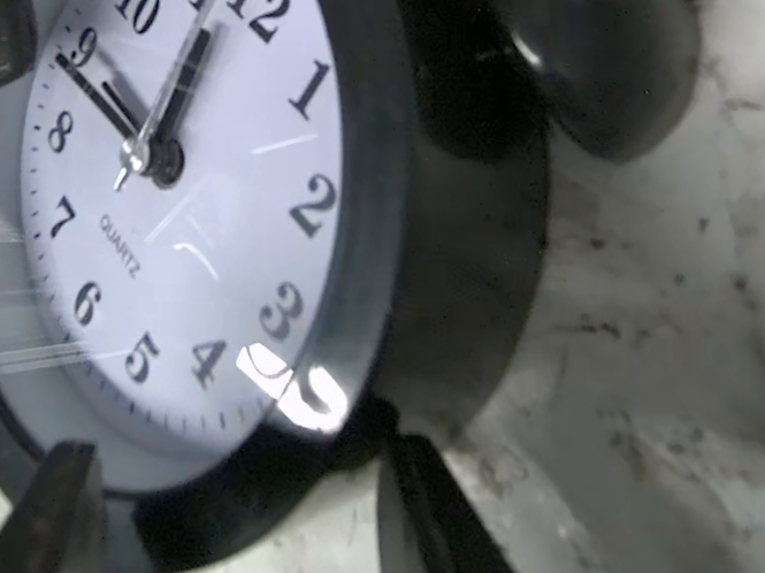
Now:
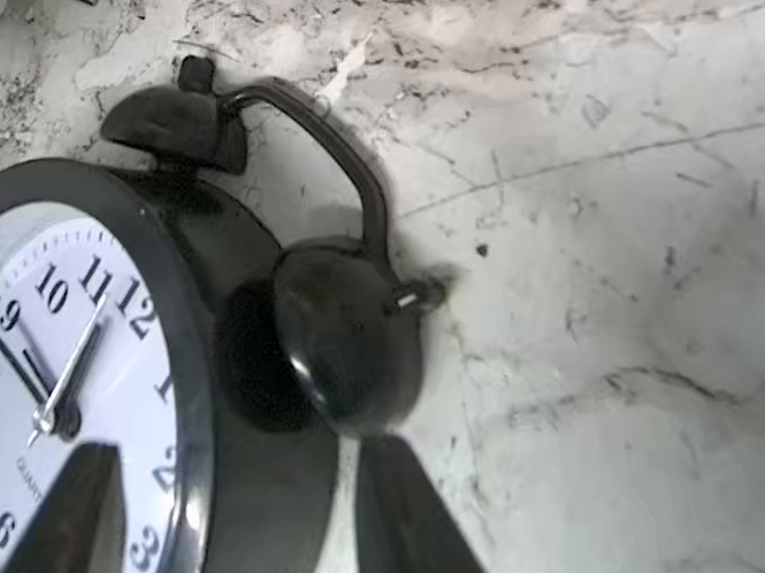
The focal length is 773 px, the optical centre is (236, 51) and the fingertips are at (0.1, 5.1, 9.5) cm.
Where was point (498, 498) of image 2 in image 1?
out of view
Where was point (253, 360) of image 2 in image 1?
[431, 62]
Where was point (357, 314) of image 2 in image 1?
out of view
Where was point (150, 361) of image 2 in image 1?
[282, 69]
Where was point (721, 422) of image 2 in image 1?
out of view
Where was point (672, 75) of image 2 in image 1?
out of view
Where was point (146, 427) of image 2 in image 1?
[278, 158]
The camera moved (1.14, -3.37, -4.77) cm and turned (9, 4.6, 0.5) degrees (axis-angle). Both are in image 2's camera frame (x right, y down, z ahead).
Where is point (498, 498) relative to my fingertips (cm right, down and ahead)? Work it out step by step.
Match in image 1: out of view, so can't triangulate
Depth by eye ≈ 14.2 cm
Right of the camera ≈ 4.8 cm
Down from the camera ≈ 7.7 cm
From the fingertips = (right, down, depth) - fingertips = (4.8, 7.7, 14.2) - (0.1, 5.1, 9.5) = (4.7, 2.6, 4.7) cm
Would the fingertips close on that exact spot? no
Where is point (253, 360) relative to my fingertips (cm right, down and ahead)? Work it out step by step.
Match in image 1: (431, 62)
Lens distortion: small, but non-square pixels can throw off triangulation
Depth by eye ≈ 14.6 cm
Right of the camera ≈ 0.3 cm
Down from the camera ≈ 5.5 cm
From the fingertips = (right, down, depth) - fingertips = (0.3, 5.5, 14.6) - (0.1, 5.1, 9.5) = (0.2, 0.4, 5.1) cm
Would the fingertips close on that exact spot? no
